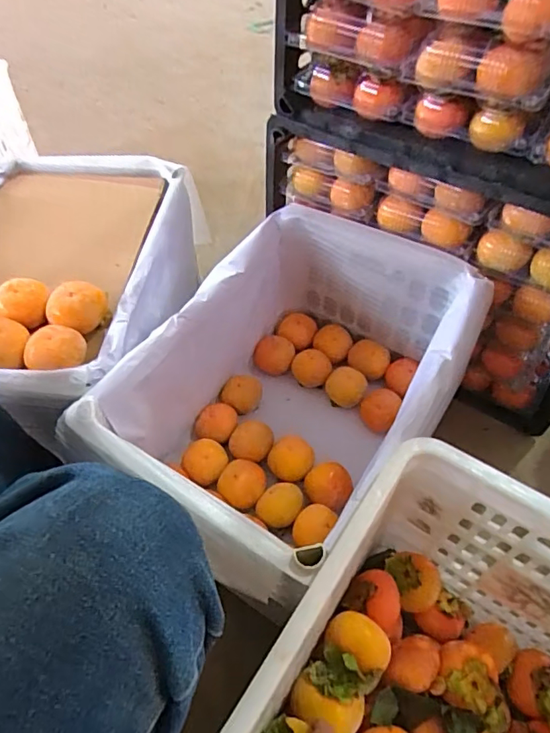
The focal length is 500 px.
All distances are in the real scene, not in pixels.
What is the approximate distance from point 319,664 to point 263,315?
1.463 feet

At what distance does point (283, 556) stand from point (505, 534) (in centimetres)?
20.1

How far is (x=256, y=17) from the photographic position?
1.73 m

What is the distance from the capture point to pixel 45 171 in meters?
0.74

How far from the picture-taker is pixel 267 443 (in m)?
0.66

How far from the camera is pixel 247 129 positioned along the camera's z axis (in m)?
1.24

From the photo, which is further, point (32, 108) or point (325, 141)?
point (32, 108)

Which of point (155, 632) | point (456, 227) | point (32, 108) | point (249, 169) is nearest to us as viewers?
point (155, 632)

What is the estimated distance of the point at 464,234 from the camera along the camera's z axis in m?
0.62

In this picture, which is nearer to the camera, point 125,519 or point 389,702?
point 125,519

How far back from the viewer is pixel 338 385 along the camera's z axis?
0.71 meters

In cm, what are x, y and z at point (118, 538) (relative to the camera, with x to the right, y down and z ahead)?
(-7.7, 8.5, 24.5)

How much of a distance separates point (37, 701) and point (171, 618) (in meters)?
0.07

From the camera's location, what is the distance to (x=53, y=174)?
74.0 centimetres

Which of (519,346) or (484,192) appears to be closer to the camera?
(484,192)

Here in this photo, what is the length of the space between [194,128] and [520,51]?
3.118 feet

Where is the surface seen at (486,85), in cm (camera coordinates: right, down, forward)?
(20.4, -27.2, 49.1)

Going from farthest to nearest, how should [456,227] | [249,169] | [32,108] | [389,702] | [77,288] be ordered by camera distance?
1. [32,108]
2. [249,169]
3. [456,227]
4. [77,288]
5. [389,702]

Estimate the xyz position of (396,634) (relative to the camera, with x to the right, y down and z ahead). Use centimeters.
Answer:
(12.6, 27.9, 51.8)

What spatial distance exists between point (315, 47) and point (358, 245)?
0.23 metres

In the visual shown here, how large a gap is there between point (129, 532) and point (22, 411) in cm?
33.5

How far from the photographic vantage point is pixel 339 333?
76.1 centimetres

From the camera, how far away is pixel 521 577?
1.544 feet
